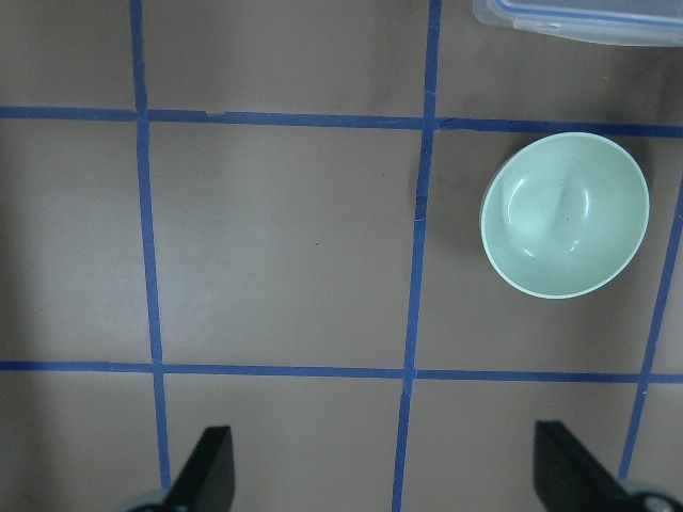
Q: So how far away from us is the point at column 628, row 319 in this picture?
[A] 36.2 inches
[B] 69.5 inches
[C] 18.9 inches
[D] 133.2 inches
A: [C] 18.9 inches
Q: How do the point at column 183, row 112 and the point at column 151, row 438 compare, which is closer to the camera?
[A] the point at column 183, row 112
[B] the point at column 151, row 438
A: [A] the point at column 183, row 112
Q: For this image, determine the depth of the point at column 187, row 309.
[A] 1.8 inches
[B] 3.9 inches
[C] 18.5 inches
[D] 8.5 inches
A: [C] 18.5 inches
